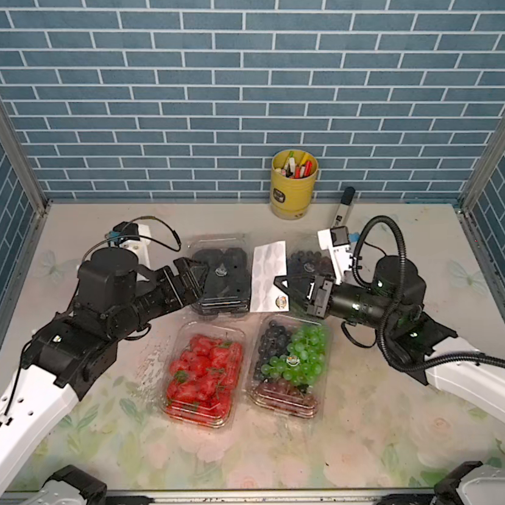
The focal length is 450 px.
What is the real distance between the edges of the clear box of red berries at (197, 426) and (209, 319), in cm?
22.2
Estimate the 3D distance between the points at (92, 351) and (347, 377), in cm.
59.2
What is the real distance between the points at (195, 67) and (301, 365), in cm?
65.9
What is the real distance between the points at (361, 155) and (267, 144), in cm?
24.8
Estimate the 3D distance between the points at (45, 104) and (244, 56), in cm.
47.1
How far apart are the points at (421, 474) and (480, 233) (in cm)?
69.8
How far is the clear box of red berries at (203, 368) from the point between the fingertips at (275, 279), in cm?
25.0
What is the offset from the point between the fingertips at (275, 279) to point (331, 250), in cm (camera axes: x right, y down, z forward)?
8.5, -5.0, -4.7
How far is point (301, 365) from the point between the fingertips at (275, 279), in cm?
20.3
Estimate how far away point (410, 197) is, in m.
1.27
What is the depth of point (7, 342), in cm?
95.9
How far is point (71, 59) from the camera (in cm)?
95.6
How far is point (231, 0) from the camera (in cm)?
86.4
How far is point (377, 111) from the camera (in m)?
1.06
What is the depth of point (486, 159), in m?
1.15
